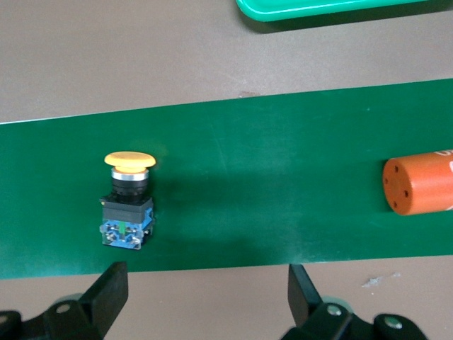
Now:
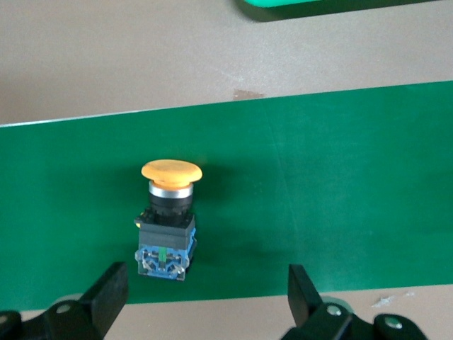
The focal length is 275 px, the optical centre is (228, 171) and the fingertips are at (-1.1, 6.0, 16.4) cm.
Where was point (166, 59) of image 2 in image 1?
[181, 65]
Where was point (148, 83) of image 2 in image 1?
[165, 85]
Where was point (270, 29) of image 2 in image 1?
[270, 39]
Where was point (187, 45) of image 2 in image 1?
[199, 53]
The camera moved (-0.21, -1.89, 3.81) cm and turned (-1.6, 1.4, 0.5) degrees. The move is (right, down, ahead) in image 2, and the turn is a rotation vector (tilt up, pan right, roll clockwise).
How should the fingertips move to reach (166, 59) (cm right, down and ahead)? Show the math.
Match in image 1: (181, 65)
Lens distortion: small
With the camera's turn undone = (181, 65) rotated by (1.6, -1.4, -0.5) degrees = (173, 56)
Disparity in x = 173 − 166 = 7 px, too small to triangulate
Depth by eye ≈ 24.9 cm
Right of the camera = (x − centre x) × depth ÷ focal length = (166 − 228) × 24.9 ÷ 275 = -5.6 cm
Down from the camera = (y − centre y) × depth ÷ focal length = (59 − 171) × 24.9 ÷ 275 = -10.1 cm
From the fingertips = (right, down, depth) − fingertips = (-5.6, -10.1, 24.9) − (-1.1, 6.0, 16.4) = (-4.5, -16.1, 8.5) cm
Is that point where the fingertips would close? no
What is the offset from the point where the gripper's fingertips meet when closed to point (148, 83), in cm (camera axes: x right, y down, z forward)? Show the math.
Match in image 1: (165, 85)
Lens distortion: small
With the camera's turn undone = (165, 85) rotated by (1.6, -1.4, -0.5) degrees = (156, 77)
Disparity in x = 156 − 148 = 8 px, too small to triangulate
Depth by eye ≈ 25.4 cm
Right of the camera = (x − centre x) × depth ÷ focal length = (148 − 228) × 25.4 ÷ 275 = -7.4 cm
Down from the camera = (y − centre y) × depth ÷ focal length = (83 − 171) × 25.4 ÷ 275 = -8.1 cm
From the fingertips = (right, down, depth) − fingertips = (-7.4, -8.1, 25.4) − (-1.1, 6.0, 16.4) = (-6.3, -14.1, 9.0) cm
Is that point where the fingertips would close? no
